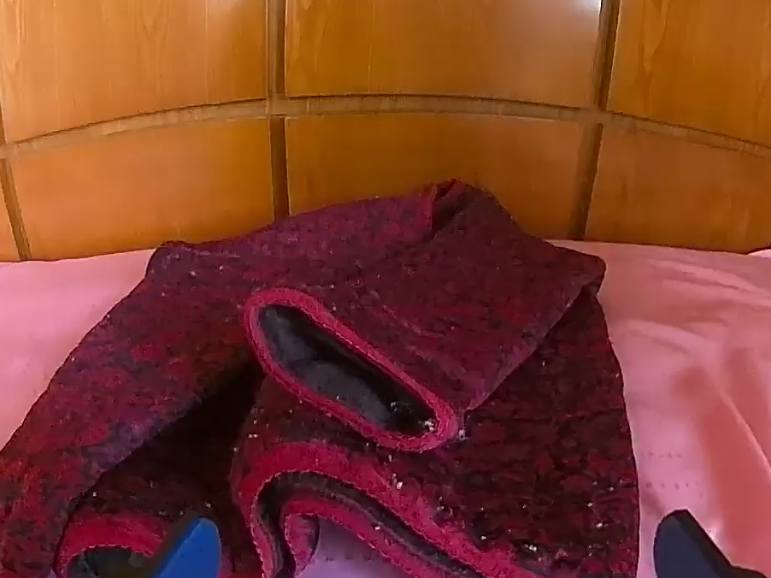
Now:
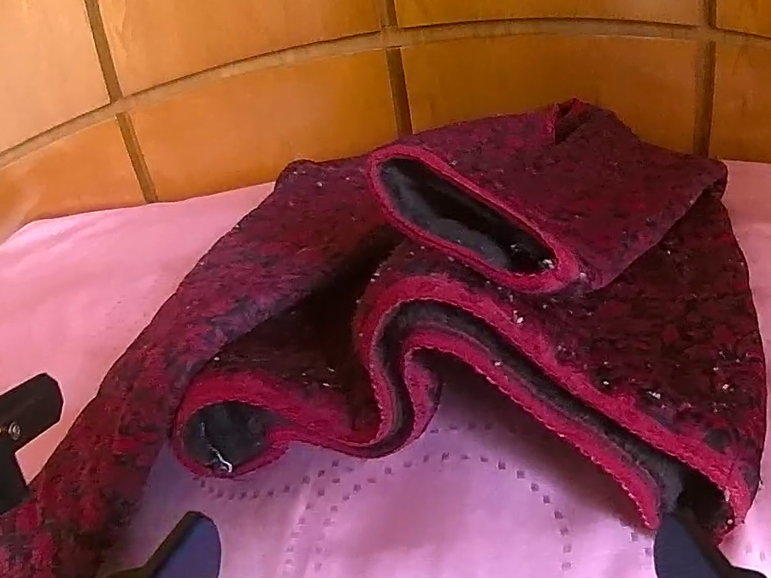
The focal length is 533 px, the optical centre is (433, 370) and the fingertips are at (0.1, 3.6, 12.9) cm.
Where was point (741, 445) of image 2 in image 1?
out of view
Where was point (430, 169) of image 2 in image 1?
[310, 319]
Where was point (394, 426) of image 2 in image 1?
[274, 571]
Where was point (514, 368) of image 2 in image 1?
[393, 529]
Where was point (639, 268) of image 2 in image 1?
[514, 382]
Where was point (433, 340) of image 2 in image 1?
[313, 506]
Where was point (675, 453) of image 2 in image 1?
out of view
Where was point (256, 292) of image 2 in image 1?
[130, 417]
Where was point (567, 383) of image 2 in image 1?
[446, 546]
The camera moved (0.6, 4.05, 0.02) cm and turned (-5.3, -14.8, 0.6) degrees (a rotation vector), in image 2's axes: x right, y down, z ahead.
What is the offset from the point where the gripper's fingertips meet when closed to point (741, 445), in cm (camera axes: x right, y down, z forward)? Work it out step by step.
Match in image 1: out of view, so can't triangulate
Estimated depth ≈ 17.5 cm
Right of the camera ≈ 11.6 cm
Down from the camera ≈ 2.8 cm
From the fingertips = (right, down, depth) - fingertips = (11.6, 2.8, 17.5) - (0.1, 3.6, 12.9) = (11.5, -0.8, 4.6) cm
Would closing now pinch that exact spot? no
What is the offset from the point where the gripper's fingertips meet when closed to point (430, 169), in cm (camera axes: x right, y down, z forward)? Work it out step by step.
Match in image 1: (310, 319)
Lens distortion: too large to triangulate
Estimated depth ≈ 19.5 cm
Right of the camera ≈ -0.1 cm
Down from the camera ≈ -7.8 cm
From the fingertips = (right, down, depth) - fingertips = (-0.1, -7.8, 19.5) - (0.1, 3.6, 12.9) = (-0.2, -11.4, 6.6) cm
Would closing now pinch that exact spot? no
